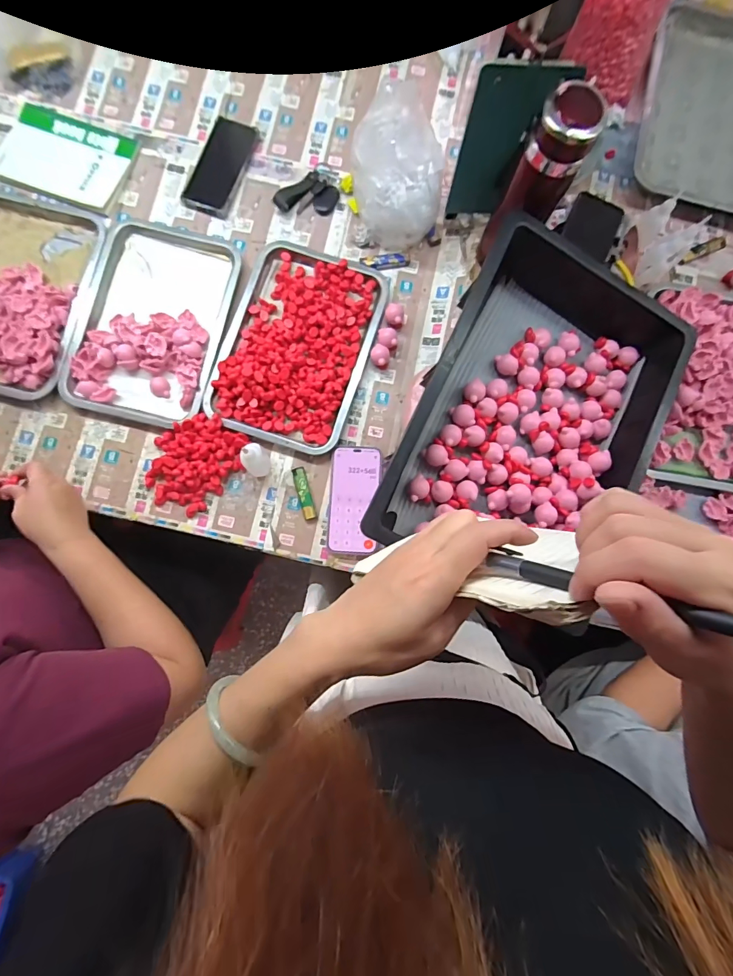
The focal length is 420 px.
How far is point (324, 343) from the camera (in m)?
0.626
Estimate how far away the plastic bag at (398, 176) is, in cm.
63.2
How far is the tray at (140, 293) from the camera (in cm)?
64.9
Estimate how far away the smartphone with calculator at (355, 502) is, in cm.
62.4
